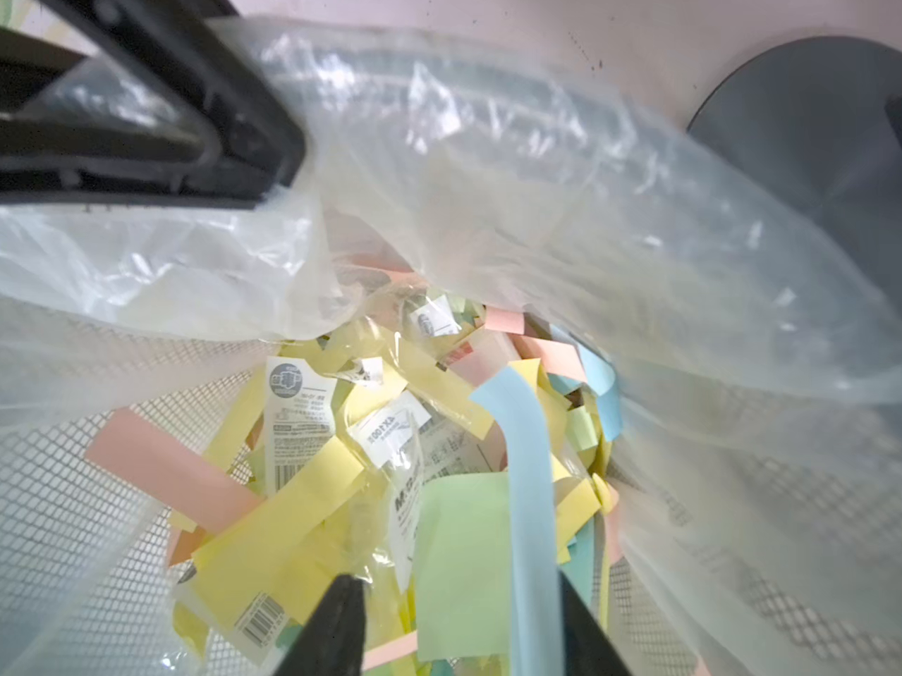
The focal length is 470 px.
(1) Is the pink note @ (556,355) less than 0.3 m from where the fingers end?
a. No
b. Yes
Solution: b. Yes
